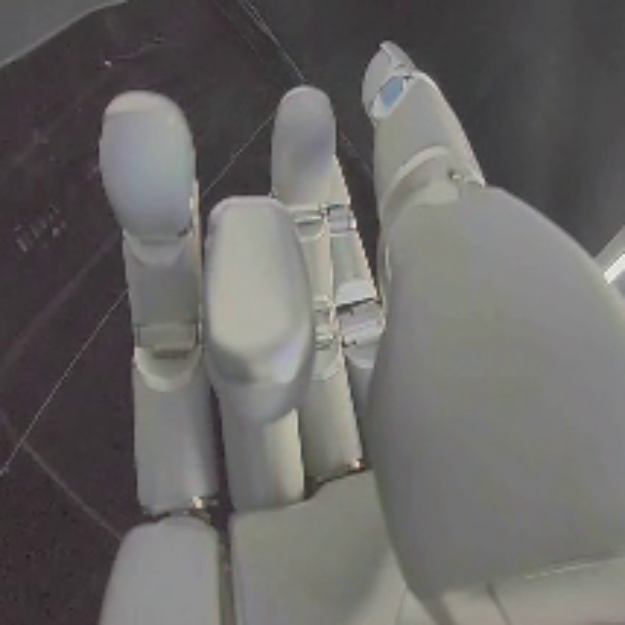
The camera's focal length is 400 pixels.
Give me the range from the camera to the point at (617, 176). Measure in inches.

38.4 inches.

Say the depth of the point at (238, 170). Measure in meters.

0.841 meters.

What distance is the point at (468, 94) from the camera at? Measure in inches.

37.0 inches.

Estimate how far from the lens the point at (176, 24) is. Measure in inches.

29.6 inches.

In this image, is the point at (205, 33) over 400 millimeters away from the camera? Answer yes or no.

Yes.

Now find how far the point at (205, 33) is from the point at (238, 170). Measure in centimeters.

26.1 centimeters.

